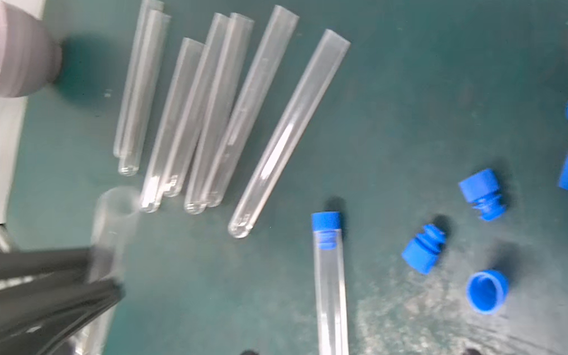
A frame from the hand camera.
> is the surface at (558, 86) behind the surface at (61, 82) depth-wise
No
> Quick one: the surface at (419, 37) or the surface at (70, 128), which is farther out from the camera? Reply in plain English.
Looks like the surface at (70, 128).
> I need to know which of the surface at (86, 6) and the surface at (209, 1) is farther from the camera. Reply in plain English.
It would be the surface at (86, 6).
